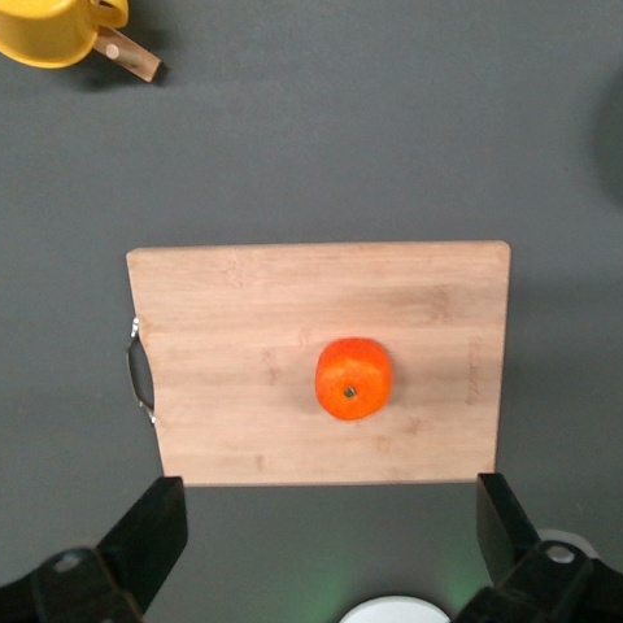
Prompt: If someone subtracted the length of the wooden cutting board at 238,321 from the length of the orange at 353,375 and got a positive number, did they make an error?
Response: yes

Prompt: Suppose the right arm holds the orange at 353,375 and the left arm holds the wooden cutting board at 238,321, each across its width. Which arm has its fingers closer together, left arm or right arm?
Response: right arm

